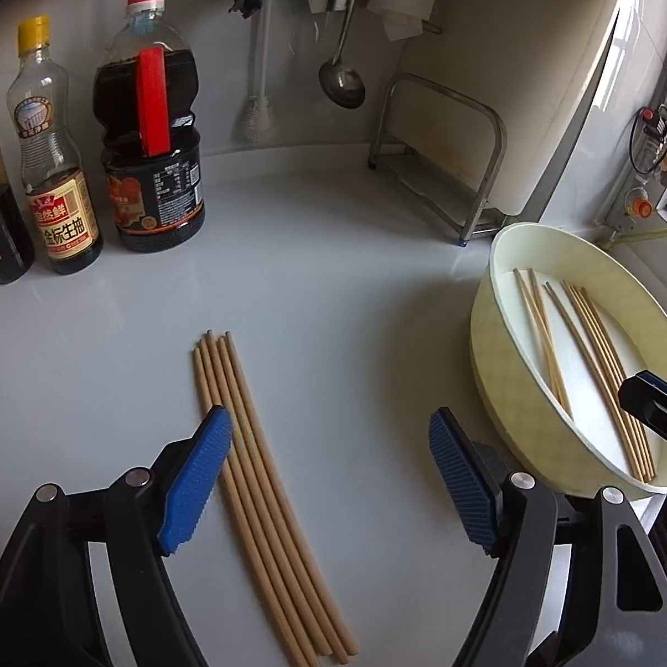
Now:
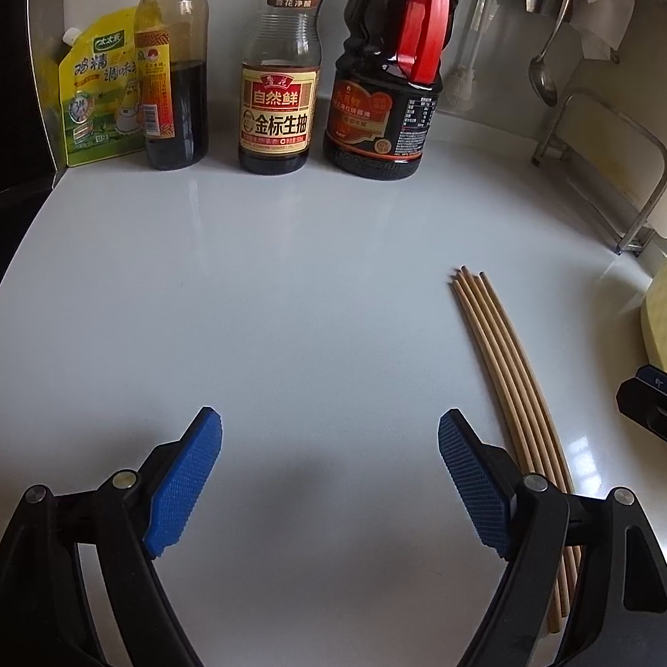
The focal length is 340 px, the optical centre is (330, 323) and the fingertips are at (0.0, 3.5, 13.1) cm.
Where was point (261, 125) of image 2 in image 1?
[48, 238]
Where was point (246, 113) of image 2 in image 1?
[38, 229]
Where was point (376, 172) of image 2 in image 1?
[155, 245]
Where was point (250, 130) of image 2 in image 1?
[45, 243]
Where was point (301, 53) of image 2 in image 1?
[58, 166]
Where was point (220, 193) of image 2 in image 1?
[52, 292]
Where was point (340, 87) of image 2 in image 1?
[105, 178]
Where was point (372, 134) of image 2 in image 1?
[136, 215]
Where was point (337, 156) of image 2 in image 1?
[124, 239]
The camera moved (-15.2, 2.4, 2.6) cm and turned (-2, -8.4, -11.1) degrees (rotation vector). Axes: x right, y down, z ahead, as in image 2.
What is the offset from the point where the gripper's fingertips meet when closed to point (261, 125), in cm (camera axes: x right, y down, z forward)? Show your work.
Match in image 1: (48, 238)
Lens distortion: too large to triangulate
Depth by eye: about 23.7 cm
Right of the camera: about -5.6 cm
Down from the camera: about -16.0 cm
From the fingertips = (right, down, depth) - fingertips = (-5.6, -16.0, 23.7) - (0.0, 3.5, 13.1) = (-5.6, -19.5, 10.6) cm
Between the fingers? no
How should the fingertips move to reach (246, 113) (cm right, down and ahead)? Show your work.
Match in image 1: (38, 229)
Lens distortion: too large to triangulate
Depth by eye: about 23.3 cm
Right of the camera: about -6.9 cm
Down from the camera: about -17.1 cm
From the fingertips = (right, down, depth) - fingertips = (-6.9, -17.1, 23.3) - (0.0, 3.5, 13.1) = (-6.9, -20.6, 10.2) cm
Between the fingers? no
